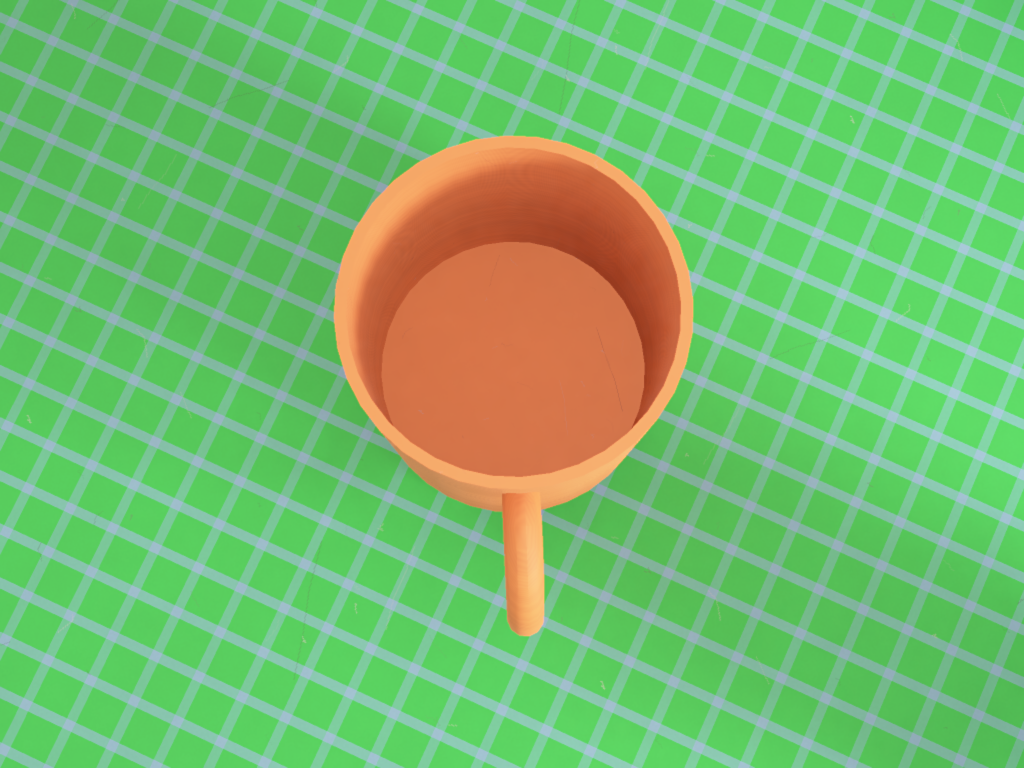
A string stretched from the mug at (514,330) to pixel (474,254) would measure 2.8 cm.
Between the mug at (514,330) and pixel (374,409), the nearer to the camera turns out to be pixel (374,409).
The estimated distance from pixel (306,700) to pixel (372,353) is 11.1 cm.
In this image, the depth of pixel (306,700) is roughly 46.2 cm.
Pixel (820,1) has a depth from the camera of 49.4 cm.
The depth of pixel (12,751) is 46.0 cm.
Looking through the camera, pixel (474,254) is about 47.8 cm away.
Pixel (12,751) and pixel (820,1) are 35.1 cm apart.
